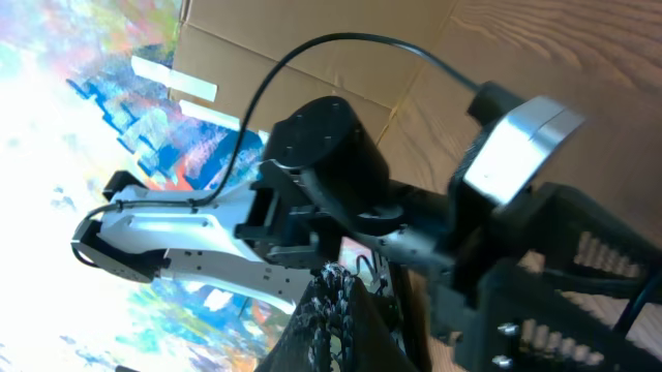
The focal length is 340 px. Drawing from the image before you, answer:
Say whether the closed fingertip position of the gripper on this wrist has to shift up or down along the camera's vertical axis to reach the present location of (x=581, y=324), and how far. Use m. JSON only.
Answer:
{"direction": "down", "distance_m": 0.020}

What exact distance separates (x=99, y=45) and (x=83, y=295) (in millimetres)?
1075

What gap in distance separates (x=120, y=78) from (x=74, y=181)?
0.426 m

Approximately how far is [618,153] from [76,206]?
142.4cm

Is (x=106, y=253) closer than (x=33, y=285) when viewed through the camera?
Yes

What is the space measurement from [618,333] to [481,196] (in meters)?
0.072

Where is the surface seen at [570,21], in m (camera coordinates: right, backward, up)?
(0.299, -0.409, 0.202)

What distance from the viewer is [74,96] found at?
95.5 centimetres

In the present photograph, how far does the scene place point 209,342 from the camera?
61.67 inches

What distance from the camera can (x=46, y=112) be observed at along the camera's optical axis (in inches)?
38.64

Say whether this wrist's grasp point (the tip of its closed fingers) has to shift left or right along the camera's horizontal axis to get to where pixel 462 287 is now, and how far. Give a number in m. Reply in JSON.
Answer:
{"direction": "right", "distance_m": 0.066}

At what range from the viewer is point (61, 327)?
149.5 centimetres

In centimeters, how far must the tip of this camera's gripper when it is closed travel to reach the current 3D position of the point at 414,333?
44.7

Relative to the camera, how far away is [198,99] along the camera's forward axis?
0.946 m

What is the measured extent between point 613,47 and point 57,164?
54.14 inches

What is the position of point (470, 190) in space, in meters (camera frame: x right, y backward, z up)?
(0.070, -0.165, -0.003)

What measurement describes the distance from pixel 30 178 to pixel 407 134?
1205 millimetres

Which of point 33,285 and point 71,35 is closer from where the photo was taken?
point 71,35

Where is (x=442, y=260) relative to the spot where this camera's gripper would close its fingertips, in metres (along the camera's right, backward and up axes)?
(0.057, -0.073, -0.004)

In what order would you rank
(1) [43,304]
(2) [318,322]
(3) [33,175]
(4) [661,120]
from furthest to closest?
1. (1) [43,304]
2. (3) [33,175]
3. (4) [661,120]
4. (2) [318,322]

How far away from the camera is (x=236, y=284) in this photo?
0.428m

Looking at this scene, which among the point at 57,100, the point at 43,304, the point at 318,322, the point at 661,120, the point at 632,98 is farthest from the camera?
the point at 43,304

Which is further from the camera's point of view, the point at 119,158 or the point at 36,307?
the point at 36,307

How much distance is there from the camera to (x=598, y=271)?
191mm

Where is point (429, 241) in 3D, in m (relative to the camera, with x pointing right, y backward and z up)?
(0.060, -0.198, -0.034)

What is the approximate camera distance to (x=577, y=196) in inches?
7.68

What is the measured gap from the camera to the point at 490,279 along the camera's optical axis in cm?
14.1
